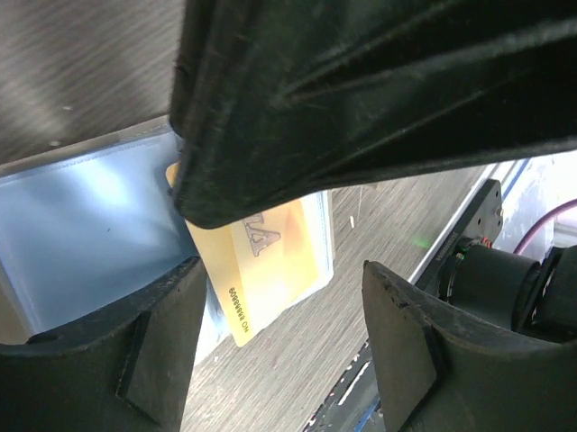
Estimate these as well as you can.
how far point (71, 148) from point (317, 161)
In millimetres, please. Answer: ~92mm
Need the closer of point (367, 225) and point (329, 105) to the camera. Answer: point (329, 105)
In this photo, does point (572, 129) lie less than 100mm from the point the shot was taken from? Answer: yes
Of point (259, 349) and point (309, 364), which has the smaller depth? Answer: point (259, 349)
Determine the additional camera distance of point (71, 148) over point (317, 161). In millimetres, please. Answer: ~51mm
